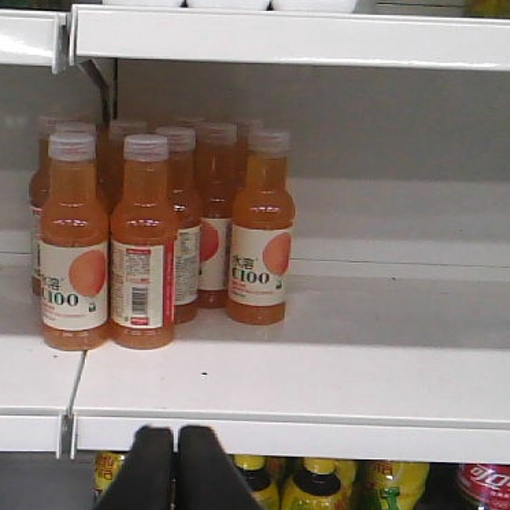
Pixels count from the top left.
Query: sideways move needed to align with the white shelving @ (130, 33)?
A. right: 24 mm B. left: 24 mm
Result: B.
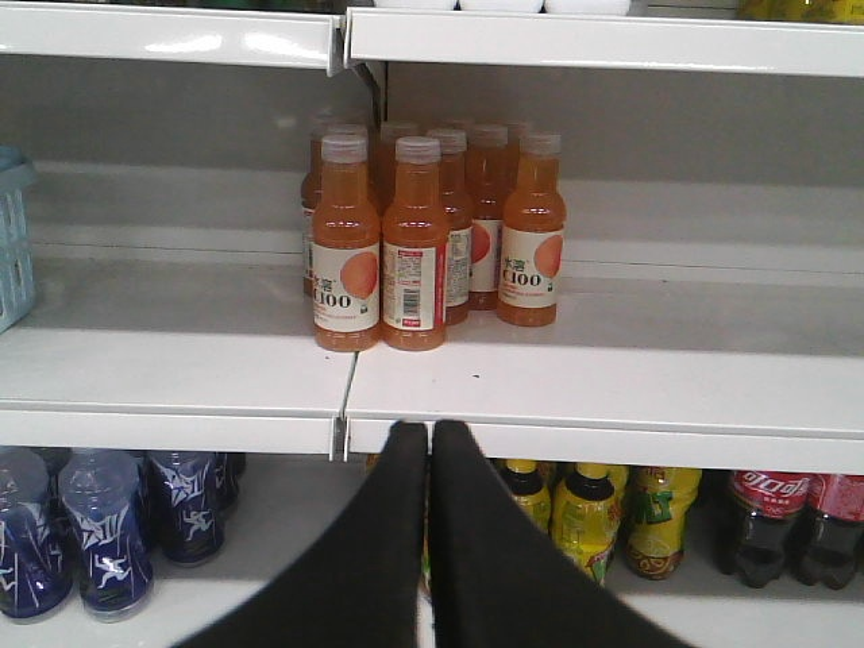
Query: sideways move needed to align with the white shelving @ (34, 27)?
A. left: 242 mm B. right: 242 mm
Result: A.
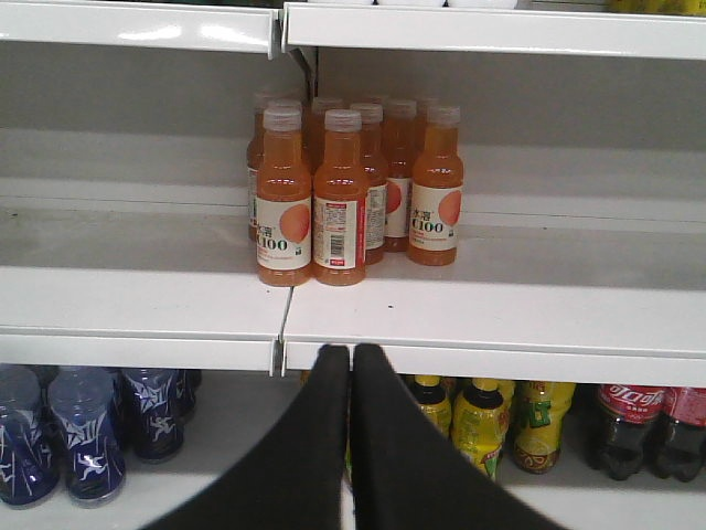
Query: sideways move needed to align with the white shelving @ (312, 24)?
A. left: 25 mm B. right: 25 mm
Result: A.
